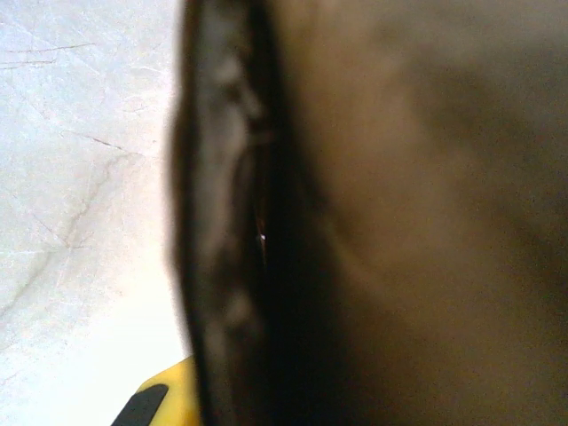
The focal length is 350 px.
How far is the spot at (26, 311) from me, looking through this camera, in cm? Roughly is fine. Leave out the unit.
20

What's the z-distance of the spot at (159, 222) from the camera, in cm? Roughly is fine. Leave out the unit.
25

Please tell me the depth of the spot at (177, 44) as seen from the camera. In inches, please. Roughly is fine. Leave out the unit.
10

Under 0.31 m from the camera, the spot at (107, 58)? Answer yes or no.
Yes.

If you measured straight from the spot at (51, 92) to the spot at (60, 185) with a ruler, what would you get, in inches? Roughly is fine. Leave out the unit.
2

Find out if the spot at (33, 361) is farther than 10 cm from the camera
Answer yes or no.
Yes.

